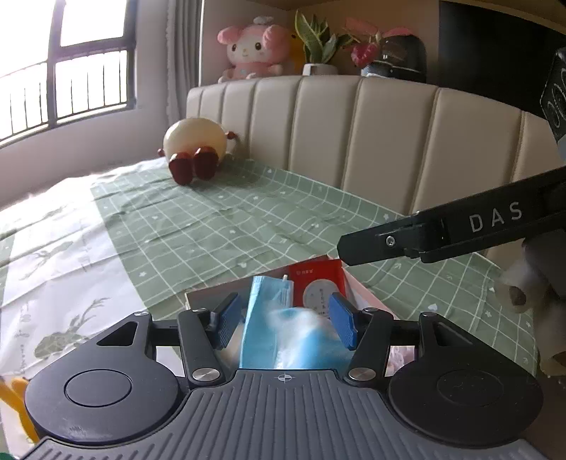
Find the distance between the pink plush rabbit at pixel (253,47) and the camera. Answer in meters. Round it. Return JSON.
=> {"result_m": 1.02}
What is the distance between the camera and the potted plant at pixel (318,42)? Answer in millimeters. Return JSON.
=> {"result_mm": 812}
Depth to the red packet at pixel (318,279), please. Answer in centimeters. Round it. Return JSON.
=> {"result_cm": 33}
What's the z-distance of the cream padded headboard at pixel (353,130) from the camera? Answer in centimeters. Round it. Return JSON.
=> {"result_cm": 57}
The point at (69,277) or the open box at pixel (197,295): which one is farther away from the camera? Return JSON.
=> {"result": "point at (69,277)"}
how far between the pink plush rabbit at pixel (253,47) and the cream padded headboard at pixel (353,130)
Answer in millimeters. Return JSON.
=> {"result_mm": 830}
